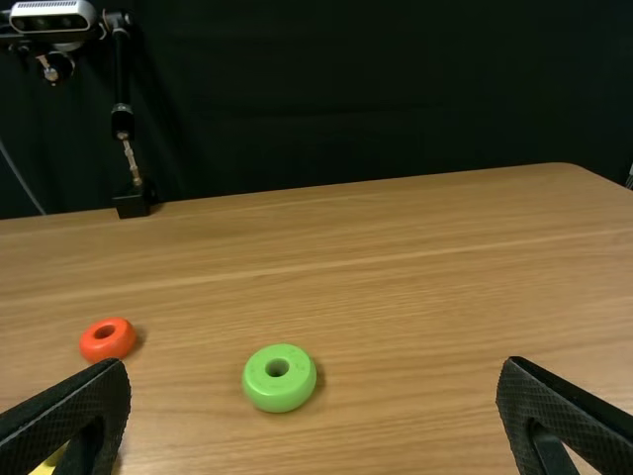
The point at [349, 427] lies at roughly 9.9 inches from the camera.
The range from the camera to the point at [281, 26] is 24.4 inches.
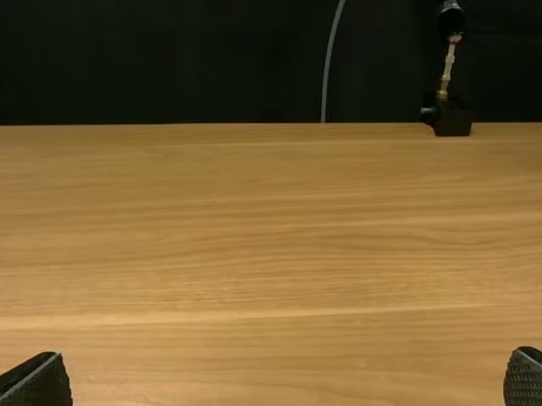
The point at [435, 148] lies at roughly 21.7 inches from the camera.
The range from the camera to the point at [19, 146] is 21.2 inches.
